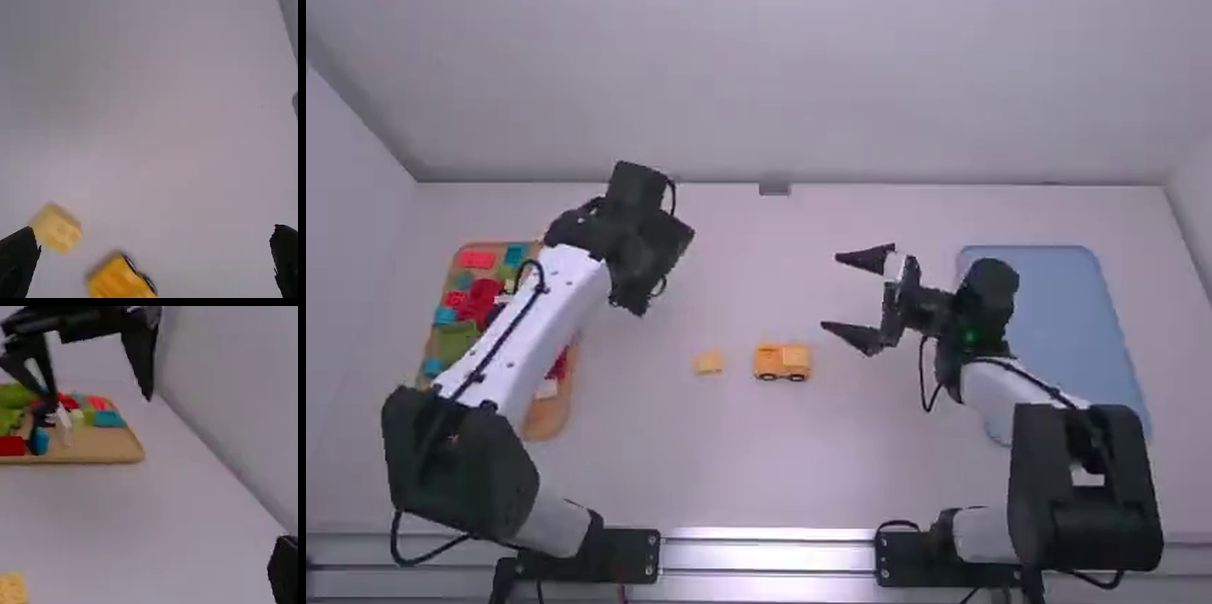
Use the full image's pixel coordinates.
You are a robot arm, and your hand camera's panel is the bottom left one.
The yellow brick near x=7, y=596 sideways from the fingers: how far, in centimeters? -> That's 8.8 cm to the left.
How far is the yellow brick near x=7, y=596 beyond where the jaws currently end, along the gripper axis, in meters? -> About 0.166 m.
